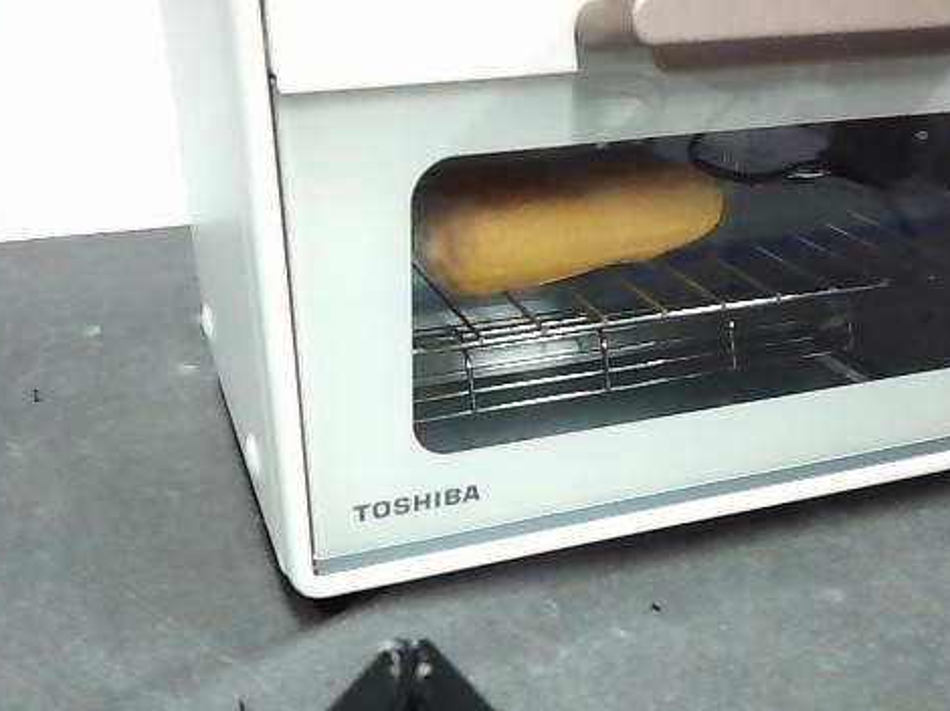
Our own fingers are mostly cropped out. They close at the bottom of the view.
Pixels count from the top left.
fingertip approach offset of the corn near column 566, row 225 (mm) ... 189
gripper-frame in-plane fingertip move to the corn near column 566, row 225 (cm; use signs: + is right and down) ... 4.8, -4.7
